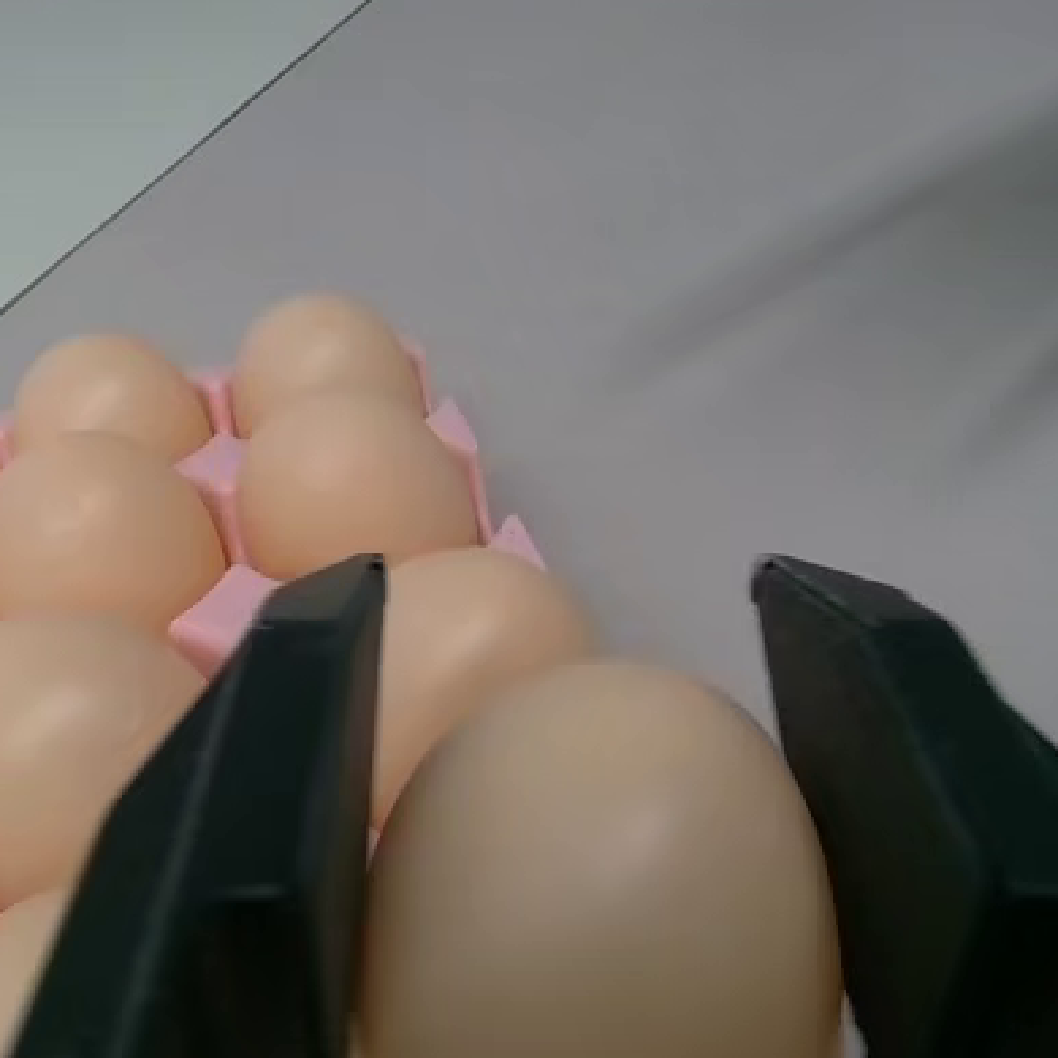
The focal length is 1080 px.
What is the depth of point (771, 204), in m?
0.327
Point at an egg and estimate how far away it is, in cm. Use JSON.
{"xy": [603, 910], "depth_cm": 7.0}
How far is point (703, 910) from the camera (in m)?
0.071
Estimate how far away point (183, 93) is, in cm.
48.0
